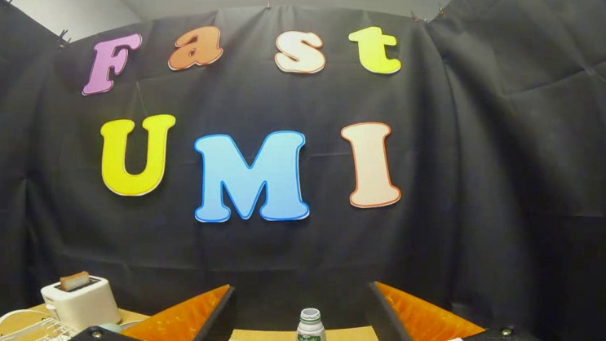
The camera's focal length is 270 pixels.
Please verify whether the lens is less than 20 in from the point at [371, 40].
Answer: nope
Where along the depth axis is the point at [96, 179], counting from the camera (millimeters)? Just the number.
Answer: 724
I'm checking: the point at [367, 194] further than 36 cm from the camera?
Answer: yep
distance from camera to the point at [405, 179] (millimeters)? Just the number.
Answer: 797
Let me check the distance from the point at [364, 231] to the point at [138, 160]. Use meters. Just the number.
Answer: 0.766
